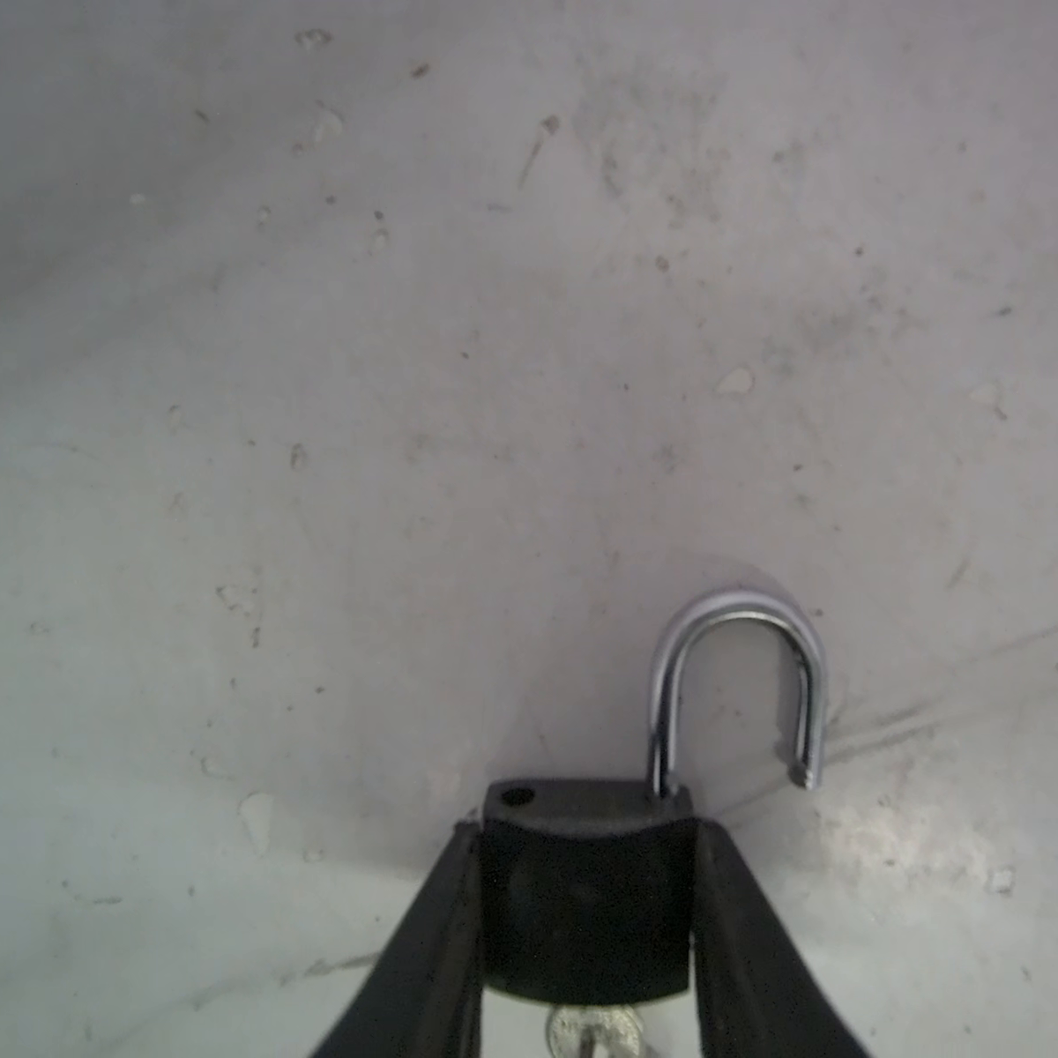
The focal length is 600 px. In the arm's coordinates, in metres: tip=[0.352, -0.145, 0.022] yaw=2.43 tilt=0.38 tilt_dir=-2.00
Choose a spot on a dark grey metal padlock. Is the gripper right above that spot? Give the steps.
Dark grey metal padlock: pixel (588, 846)
Where the gripper would land: (589, 865)
Gap right in the picture ≈ 0.001 m
Gap up in the picture ≈ 0.008 m
Picture right, in the arm's axes = (cos(yaw), sin(yaw)) = (cos(2.43), sin(2.43)) = (-0.757, 0.653)
Picture up, in the arm's axes = (-sin(yaw), cos(yaw)) = (-0.653, -0.757)
Move = gap right × picture right + gap up × picture up = 0.001 × (-0.757, 0.653) + 0.008 × (-0.653, -0.757) = (-0.006, -0.005) m
Target = tip + move = (0.352, -0.145) + (-0.006, -0.005) = (0.346, -0.150) m
Distance to move = √((-0.006)² + (-0.005)²) = 0.008 m
Lined up (within 0.02 m)? 0.008 < 0.02, so yes
